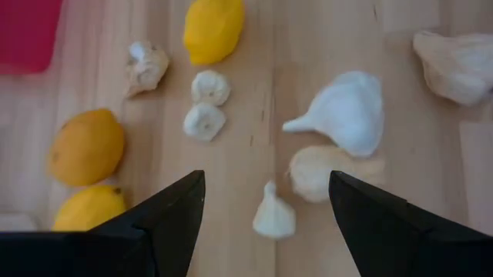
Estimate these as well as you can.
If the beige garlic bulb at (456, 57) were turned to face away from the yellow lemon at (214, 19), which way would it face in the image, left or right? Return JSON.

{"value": "right"}

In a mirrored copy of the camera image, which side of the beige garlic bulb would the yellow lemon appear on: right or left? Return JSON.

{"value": "right"}

